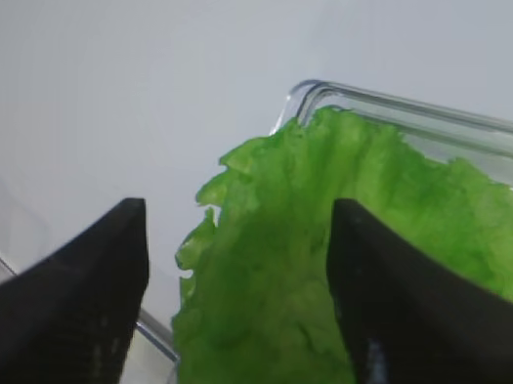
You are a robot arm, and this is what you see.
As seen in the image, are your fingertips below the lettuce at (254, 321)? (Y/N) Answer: N
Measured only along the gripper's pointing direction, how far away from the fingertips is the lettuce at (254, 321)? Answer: about 0.7 inches
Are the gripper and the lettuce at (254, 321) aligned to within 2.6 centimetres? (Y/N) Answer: N
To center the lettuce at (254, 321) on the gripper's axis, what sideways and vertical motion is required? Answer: right by 0.2 inches and down by 1.7 inches
